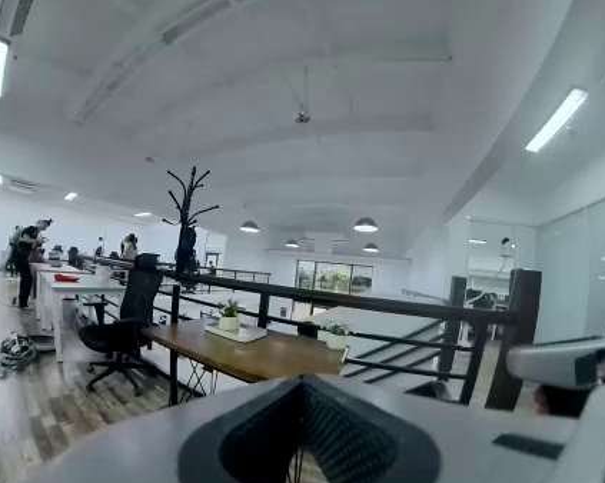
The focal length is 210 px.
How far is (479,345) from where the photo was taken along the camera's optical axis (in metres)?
0.96

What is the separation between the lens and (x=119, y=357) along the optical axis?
1366 millimetres

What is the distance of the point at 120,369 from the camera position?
4.319ft

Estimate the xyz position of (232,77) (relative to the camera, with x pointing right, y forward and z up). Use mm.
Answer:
(-920, 2568, 2268)

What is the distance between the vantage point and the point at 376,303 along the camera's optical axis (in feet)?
3.86

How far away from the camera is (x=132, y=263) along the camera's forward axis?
6.182 ft

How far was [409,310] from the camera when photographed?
1.10 meters

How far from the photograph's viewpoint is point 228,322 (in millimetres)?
1114

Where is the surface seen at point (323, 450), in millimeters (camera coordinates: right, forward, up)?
(10, 67, -89)

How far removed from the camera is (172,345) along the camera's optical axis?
2.674 ft

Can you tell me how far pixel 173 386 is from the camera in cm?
110.4

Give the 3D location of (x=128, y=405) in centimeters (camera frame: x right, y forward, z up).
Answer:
(-129.7, 103.6, -117.0)
